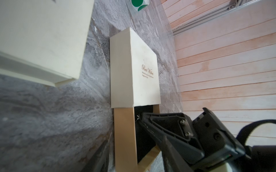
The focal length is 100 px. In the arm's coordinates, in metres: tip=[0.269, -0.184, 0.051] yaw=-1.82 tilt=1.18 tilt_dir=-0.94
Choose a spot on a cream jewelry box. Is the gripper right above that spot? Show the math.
Cream jewelry box: at (143, 66)
Going straight down, the gripper lands at: (129, 141)
Offset right in the picture ~ 0.017 m
Offset up in the picture ~ 0.087 m
Picture right, in the arm's axes = (cos(yaw), sin(yaw)) = (cos(-1.82), sin(-1.82)) = (-0.247, -0.969)
Picture up, in the arm's axes = (-sin(yaw), cos(yaw)) = (0.969, -0.247)
Move = offset right * picture right + offset up * picture up = 0.017 * (-0.247, -0.969) + 0.087 * (0.969, -0.247) = (0.080, -0.038) m
Goal = tip + move = (0.269, -0.184) + (0.080, -0.038) = (0.349, -0.222) m
Distance to move = sqrt(0.080**2 + (-0.038)**2) = 0.089 m
Lined up (within 0.02 m)? 0.089 >= 0.02, so no
